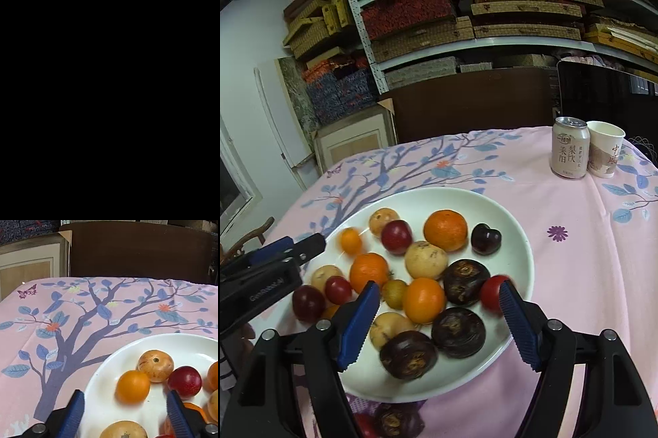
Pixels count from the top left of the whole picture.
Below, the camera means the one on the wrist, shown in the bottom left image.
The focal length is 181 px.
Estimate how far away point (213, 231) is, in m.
0.860
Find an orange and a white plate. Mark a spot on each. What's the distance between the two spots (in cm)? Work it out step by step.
Orange: at (133, 386), depth ≈ 18.8 cm
White plate: at (186, 338), depth ≈ 25.5 cm
Difference across the image ≈ 10.0 cm
Depth difference = 25.5 − 18.8 = 6.7 cm
Total distance = √(difference across the image² + depth difference²) = √(10.0² + 6.7²) = 12.0 cm
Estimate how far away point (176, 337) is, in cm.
25.4
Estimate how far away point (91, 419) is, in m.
0.163
